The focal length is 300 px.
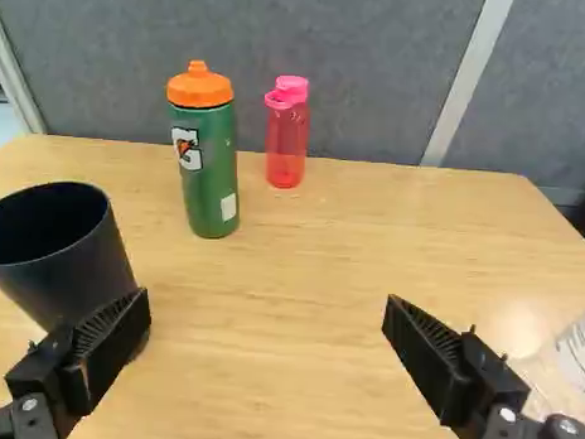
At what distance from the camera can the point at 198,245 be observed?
41.7cm

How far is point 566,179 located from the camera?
69.0cm

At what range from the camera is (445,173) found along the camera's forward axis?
63.3cm

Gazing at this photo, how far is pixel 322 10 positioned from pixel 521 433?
1.895 feet

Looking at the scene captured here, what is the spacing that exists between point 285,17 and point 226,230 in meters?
0.372

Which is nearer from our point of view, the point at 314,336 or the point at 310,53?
the point at 314,336

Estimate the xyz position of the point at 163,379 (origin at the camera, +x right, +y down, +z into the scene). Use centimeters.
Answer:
(-12.7, 15.6, 27.7)

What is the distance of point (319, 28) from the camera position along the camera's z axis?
0.521m

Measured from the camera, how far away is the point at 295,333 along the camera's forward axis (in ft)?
1.084

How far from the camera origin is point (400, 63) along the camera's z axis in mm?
555

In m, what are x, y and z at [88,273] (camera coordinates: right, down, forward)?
(-0.142, 0.037, 0.195)

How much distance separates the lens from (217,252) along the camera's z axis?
1.345 ft

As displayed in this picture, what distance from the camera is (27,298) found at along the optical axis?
182 millimetres

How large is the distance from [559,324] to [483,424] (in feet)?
1.241

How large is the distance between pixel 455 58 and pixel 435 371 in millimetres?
581

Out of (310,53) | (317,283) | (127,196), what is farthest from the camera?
(310,53)

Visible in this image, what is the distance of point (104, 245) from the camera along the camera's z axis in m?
0.201

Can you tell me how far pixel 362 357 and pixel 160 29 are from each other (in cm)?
60.5

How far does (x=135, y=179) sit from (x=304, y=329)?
405mm

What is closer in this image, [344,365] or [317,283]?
[344,365]

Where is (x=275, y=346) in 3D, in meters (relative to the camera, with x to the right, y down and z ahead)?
(-0.019, 0.136, 0.316)

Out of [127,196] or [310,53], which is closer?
[127,196]

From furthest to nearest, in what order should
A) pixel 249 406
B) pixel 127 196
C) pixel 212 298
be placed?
1. pixel 127 196
2. pixel 212 298
3. pixel 249 406
